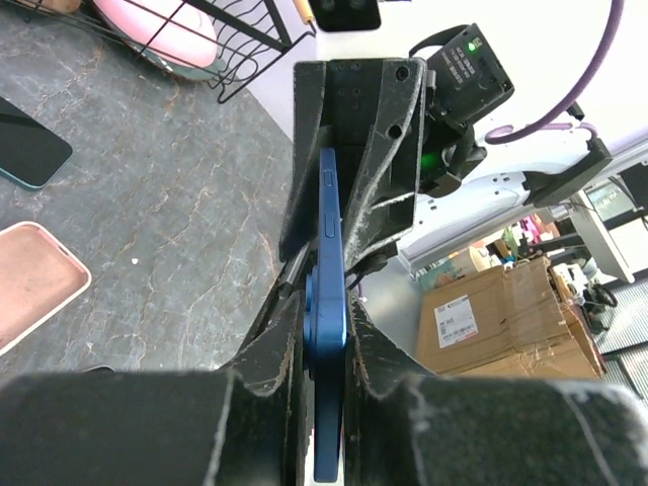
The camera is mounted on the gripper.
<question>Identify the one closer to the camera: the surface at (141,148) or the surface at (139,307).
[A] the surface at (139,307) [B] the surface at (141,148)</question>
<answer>A</answer>
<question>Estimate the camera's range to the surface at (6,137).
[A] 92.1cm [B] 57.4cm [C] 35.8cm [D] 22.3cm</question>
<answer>C</answer>
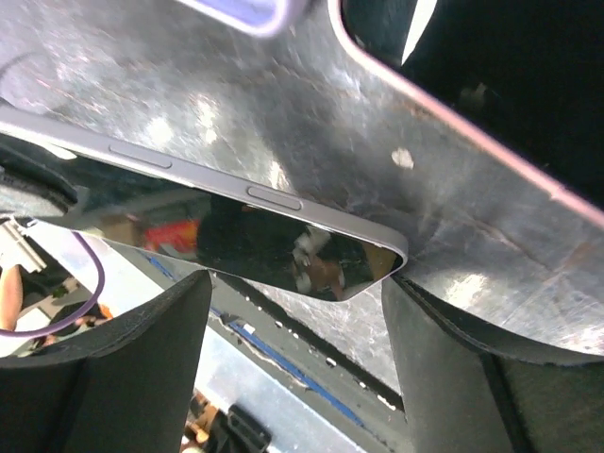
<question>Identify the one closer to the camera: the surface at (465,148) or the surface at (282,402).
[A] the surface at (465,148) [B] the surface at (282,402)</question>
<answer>A</answer>
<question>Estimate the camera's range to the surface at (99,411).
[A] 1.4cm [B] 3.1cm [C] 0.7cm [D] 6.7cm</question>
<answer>D</answer>
